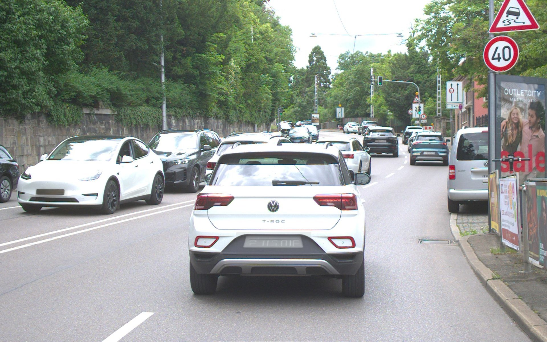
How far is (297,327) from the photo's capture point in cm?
844

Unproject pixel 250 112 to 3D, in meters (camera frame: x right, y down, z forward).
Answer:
(-1.43, -3.68, 65.35)

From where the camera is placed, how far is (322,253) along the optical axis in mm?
8684

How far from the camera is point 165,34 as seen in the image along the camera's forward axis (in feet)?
141

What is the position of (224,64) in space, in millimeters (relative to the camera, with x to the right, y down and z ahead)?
(-2556, -5478, 52379)

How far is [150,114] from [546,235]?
32852 millimetres

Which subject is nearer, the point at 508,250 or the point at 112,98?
the point at 508,250

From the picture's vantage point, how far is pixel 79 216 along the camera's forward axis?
764 inches

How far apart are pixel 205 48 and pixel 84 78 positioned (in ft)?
60.5

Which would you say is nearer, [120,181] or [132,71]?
[120,181]

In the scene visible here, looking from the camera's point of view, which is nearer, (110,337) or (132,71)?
(110,337)

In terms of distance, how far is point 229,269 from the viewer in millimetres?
8785

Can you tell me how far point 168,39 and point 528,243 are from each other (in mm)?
34741

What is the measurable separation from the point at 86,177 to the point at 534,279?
11.1 meters

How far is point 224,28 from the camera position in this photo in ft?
174

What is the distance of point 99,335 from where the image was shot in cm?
791

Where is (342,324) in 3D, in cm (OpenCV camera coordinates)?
(63, 138, 865)

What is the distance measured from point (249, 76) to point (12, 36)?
122 ft

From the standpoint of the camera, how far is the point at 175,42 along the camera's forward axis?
44694 mm

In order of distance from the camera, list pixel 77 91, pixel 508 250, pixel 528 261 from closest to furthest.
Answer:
pixel 528 261, pixel 508 250, pixel 77 91

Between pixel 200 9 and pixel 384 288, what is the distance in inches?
1466

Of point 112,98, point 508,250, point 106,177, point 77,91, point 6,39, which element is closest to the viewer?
point 508,250

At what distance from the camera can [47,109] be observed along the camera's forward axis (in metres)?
30.9
